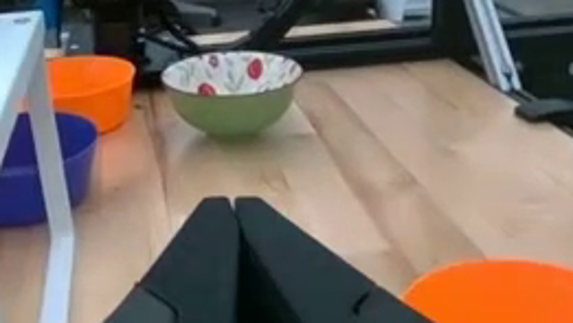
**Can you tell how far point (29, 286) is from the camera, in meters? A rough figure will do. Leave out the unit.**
0.42

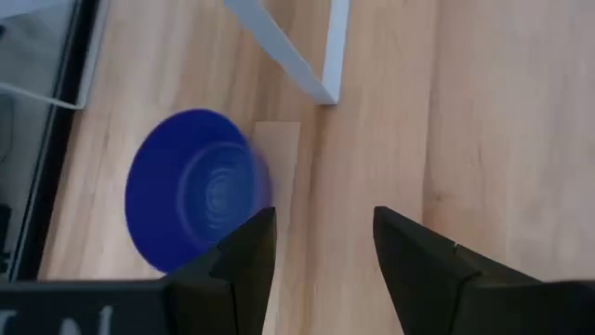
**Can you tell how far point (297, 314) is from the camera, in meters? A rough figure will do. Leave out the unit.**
0.21

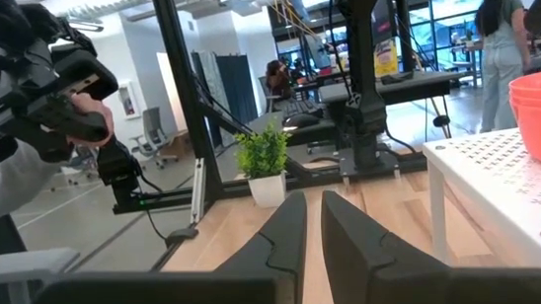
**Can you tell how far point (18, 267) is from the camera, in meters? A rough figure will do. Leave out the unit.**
0.85

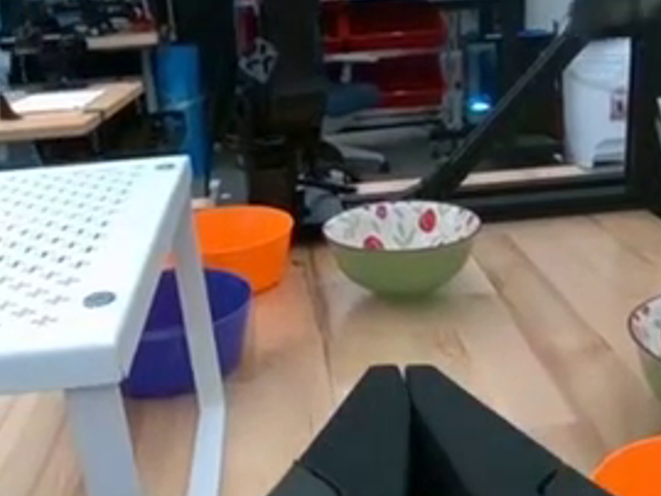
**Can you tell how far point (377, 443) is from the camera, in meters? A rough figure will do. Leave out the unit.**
0.08

